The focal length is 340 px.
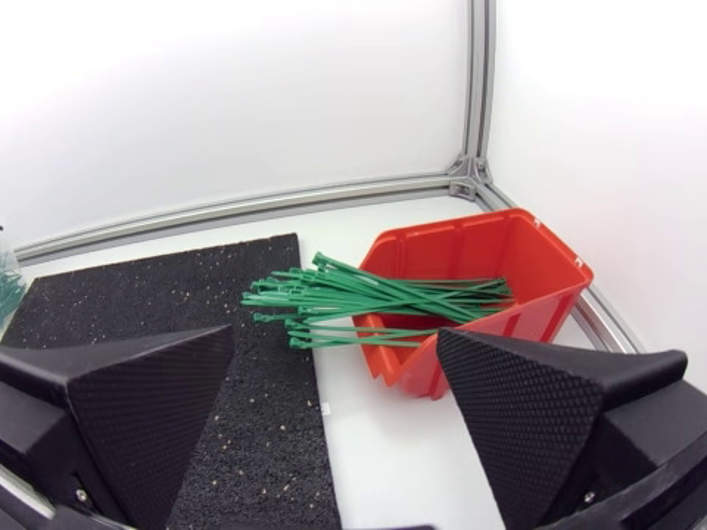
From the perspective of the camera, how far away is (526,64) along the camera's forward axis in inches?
16.16

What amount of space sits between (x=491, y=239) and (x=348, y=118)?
0.348m

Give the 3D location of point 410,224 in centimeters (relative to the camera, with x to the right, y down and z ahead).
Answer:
(10.1, -7.1, 58.5)

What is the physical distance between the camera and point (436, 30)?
484mm

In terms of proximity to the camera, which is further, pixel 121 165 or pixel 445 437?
pixel 121 165

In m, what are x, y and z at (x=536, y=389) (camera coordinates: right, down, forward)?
(0.036, 0.025, 0.056)

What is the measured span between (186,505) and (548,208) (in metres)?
0.612

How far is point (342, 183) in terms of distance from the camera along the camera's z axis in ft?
2.104

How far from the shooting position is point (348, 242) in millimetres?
548

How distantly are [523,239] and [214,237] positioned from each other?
0.506 metres

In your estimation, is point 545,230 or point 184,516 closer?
point 184,516

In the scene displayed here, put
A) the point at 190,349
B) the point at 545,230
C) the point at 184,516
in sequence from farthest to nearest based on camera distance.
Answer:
the point at 545,230
the point at 184,516
the point at 190,349

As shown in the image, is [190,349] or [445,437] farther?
[445,437]

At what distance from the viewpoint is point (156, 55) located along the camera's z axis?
414mm

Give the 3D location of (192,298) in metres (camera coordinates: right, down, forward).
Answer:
(-0.230, 0.050, 0.439)

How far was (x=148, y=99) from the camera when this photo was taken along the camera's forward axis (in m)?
0.459

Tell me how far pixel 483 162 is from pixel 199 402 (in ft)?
2.170

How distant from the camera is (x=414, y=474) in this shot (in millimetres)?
265

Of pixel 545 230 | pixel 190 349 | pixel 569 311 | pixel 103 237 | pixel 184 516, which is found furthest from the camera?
pixel 103 237

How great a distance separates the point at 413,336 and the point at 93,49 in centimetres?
68.7

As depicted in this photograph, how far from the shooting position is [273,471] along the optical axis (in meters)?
0.261

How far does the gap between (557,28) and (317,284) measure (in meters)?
0.477

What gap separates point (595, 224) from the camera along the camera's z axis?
1.210ft
